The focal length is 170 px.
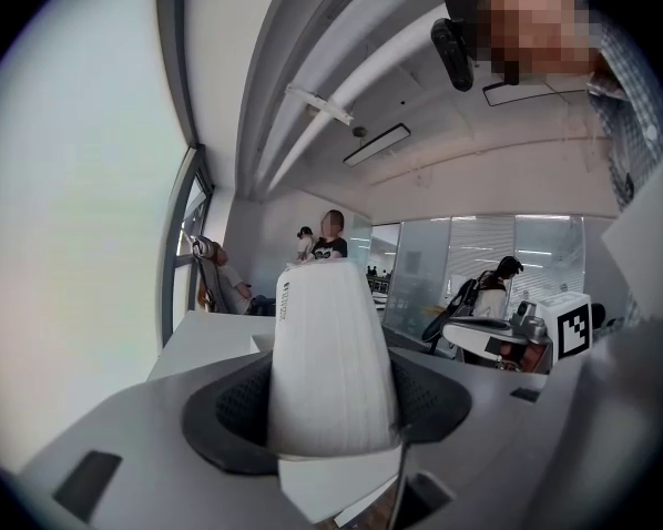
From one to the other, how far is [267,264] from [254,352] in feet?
9.483

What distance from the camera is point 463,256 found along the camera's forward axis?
240.6cm

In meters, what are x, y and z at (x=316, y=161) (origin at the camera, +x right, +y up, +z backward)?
(-0.335, 2.334, -3.414)

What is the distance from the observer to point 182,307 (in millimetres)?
1528

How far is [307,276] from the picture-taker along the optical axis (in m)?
0.095

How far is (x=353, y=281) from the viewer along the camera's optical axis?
0.089 metres

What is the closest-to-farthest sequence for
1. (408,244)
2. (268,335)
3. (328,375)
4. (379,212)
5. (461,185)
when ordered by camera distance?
(328,375), (268,335), (461,185), (408,244), (379,212)

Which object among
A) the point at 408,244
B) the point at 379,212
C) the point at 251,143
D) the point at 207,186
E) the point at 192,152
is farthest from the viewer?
the point at 379,212

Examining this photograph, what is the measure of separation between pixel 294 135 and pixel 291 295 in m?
3.472

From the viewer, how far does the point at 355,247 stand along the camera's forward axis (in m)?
4.167

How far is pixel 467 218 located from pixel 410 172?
1778 millimetres

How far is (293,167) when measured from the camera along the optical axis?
326.1 cm

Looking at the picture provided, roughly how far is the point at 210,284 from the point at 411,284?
3334 millimetres

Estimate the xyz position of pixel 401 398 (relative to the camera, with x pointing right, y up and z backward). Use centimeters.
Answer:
(3.5, -6.6, -6.5)

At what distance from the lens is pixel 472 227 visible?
91.46 inches

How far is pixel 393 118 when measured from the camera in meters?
1.989

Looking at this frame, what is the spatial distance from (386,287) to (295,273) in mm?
4026

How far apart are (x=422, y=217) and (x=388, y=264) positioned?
1315 mm

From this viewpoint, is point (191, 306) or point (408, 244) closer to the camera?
point (191, 306)

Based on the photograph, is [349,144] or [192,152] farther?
[349,144]

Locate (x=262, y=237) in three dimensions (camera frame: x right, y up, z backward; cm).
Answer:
(-131.7, 52.1, -303.3)

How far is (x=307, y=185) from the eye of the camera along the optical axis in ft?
11.389

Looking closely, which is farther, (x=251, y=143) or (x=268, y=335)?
(x=251, y=143)
